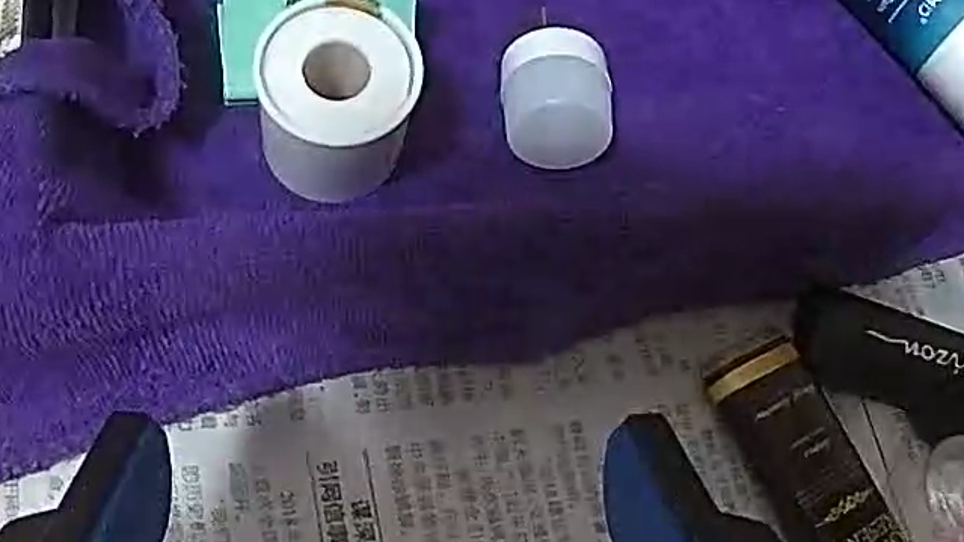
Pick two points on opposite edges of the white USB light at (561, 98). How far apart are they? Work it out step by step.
Actual size ≈ 2.3 cm
Edge pixels: (500, 101), (613, 96)
Size in the image = √((613 - 500)² + (101 - 96)²) = 113 px
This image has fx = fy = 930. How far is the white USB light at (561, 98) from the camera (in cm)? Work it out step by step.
Distance = focal length · actual size / size in the image = 930 · 2.3 / 113 = 18.9 cm
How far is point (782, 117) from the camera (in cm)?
21.9
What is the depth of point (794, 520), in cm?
15.8
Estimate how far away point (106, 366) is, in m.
0.14
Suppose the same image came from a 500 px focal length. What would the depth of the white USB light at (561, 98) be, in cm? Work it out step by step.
Distance = focal length · actual size / size in the image = 500 · 2.3 / 113 = 10.2 cm
